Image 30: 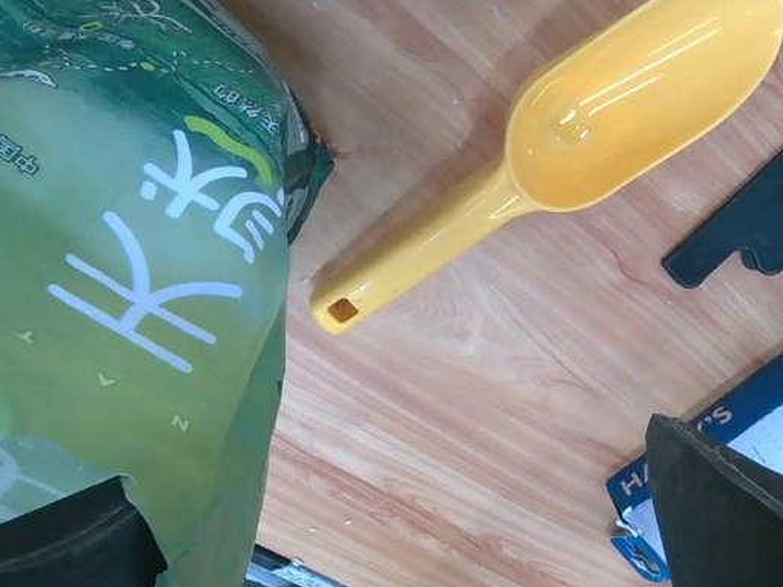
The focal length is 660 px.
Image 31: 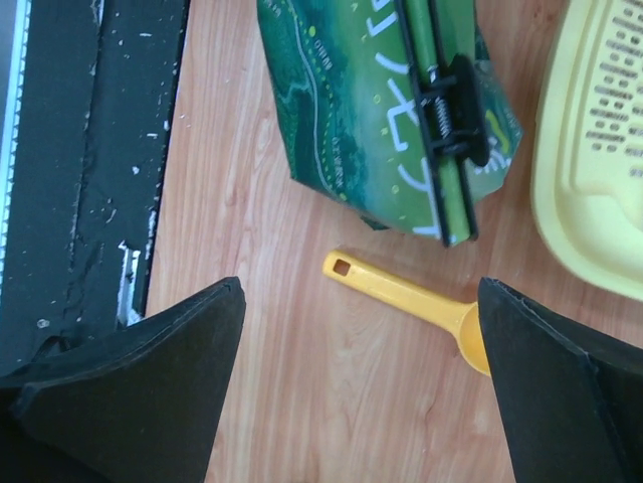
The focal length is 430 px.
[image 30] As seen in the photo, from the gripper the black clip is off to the right.
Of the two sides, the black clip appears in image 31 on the right.
